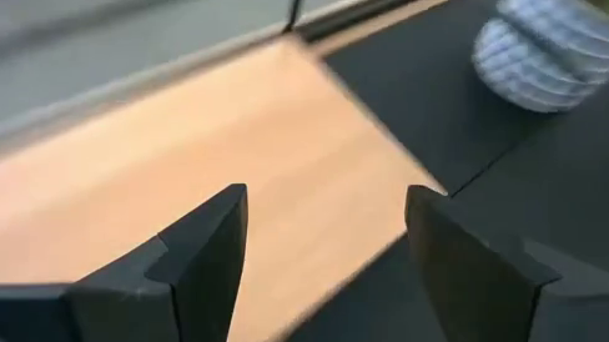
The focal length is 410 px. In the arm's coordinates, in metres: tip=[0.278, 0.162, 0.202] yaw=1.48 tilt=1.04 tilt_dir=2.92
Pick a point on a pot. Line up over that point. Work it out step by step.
Pot: at (603, 41)
Where the gripper would land: (252, 333)
Offset right in the picture ≈ 0.283 m
Offset up in the picture ≈ 0.226 m
Picture right, in the arm's axes = (cos(yaw), sin(yaw)) = (cos(1.48), sin(1.48)) = (0.091, 0.996)
Picture up, in the arm's axes = (-sin(yaw), cos(yaw)) = (-0.996, 0.091)
Move = offset right × picture right + offset up × picture up = 0.283 × (0.091, 0.996) + 0.226 × (-0.996, 0.091) = (-0.199, 0.302) m
Target = tip + move = (0.278, 0.162) + (-0.199, 0.302) = (0.079, 0.464) m
Distance to move = √((-0.199)² + 0.302²) = 0.362 m
Lined up before the move (within 0.02 m)? 0.362 ≥ 0.02, so no
